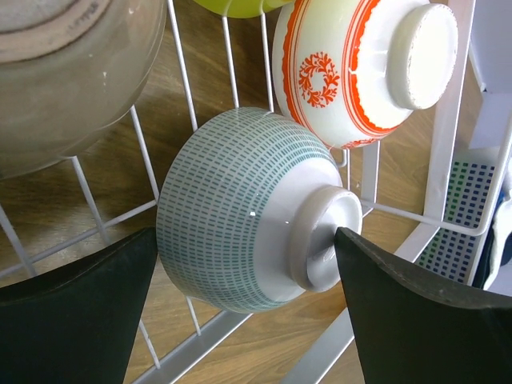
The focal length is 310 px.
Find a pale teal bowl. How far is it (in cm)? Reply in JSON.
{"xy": [240, 212], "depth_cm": 12.3}
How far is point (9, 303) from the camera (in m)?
0.064
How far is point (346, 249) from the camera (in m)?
0.130
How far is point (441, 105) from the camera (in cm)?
21.0
